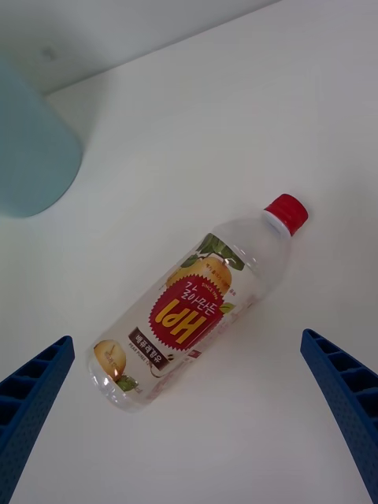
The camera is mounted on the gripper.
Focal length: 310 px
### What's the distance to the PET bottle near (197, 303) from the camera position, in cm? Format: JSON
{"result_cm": 22.6}

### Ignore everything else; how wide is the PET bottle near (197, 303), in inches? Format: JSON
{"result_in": 2.5}

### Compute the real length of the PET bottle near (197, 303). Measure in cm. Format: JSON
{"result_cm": 20.7}

